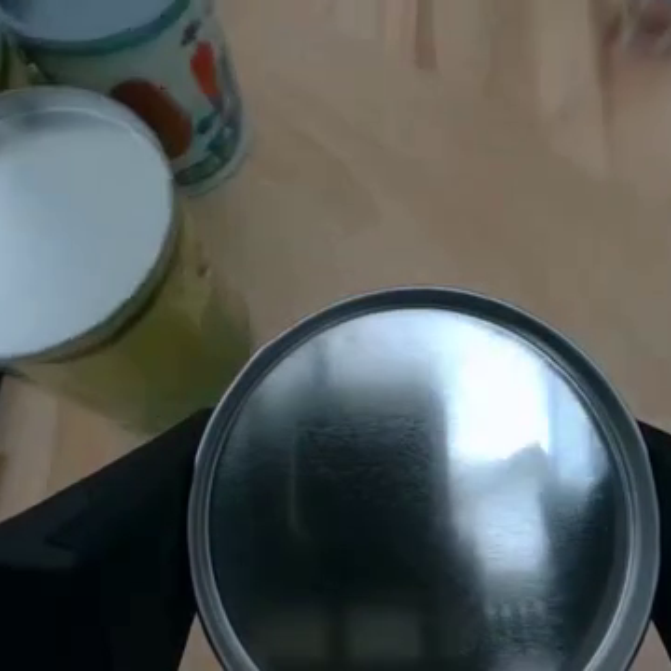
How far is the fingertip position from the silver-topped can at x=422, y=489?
2.7 centimeters.

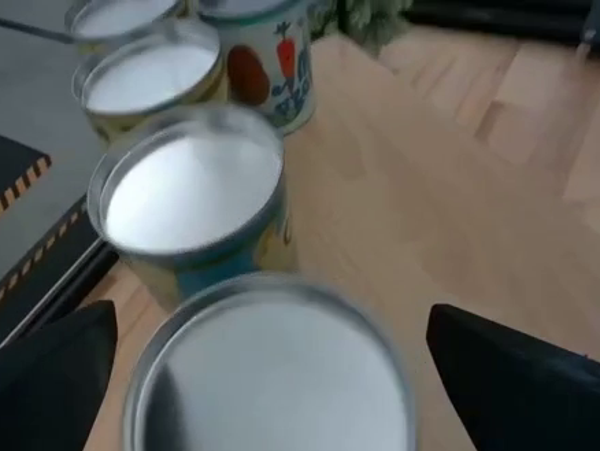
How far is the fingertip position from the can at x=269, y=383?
1.4 centimeters.

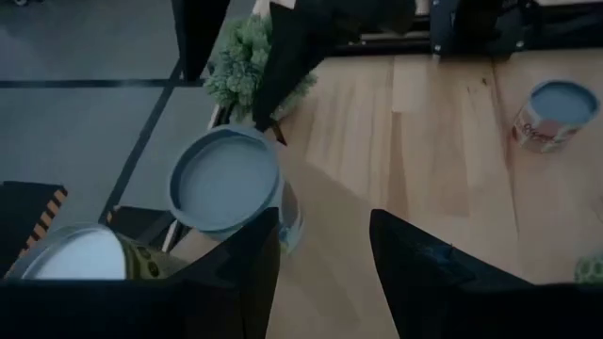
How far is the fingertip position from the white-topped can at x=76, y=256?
12.6 centimeters.

